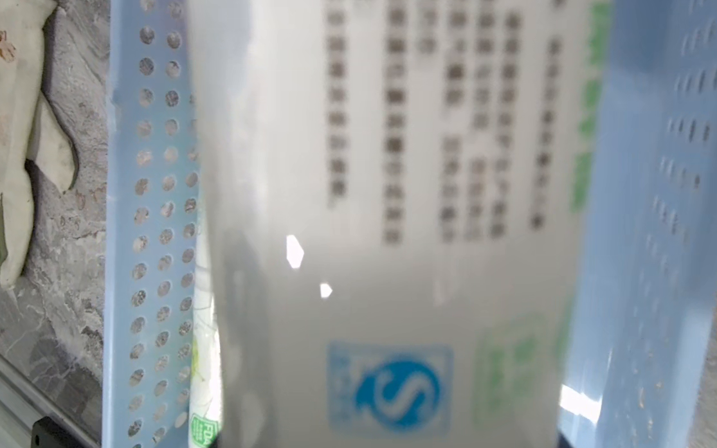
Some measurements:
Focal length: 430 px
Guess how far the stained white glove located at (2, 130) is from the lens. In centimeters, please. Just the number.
41
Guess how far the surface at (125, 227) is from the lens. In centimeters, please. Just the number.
24
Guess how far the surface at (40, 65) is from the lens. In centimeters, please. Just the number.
36
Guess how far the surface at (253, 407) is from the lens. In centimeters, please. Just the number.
7
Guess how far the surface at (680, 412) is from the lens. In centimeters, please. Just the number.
13
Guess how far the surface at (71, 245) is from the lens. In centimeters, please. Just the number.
39
